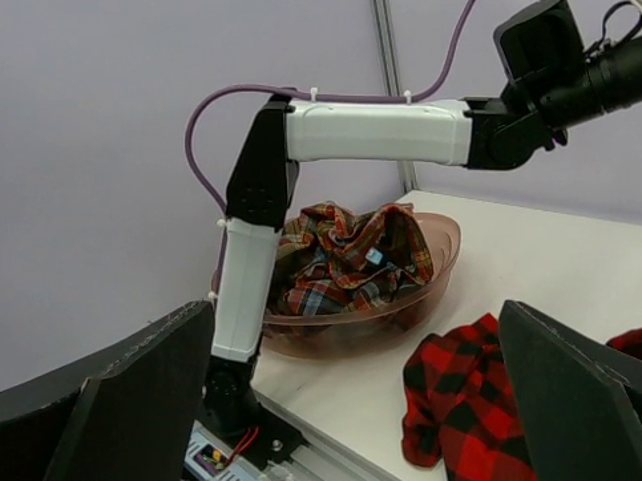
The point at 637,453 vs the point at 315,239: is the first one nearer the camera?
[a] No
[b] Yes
[b] Yes
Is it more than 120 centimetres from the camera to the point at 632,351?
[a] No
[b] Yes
[a] No
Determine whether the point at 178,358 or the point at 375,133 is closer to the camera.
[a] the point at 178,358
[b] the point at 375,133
[a] the point at 178,358
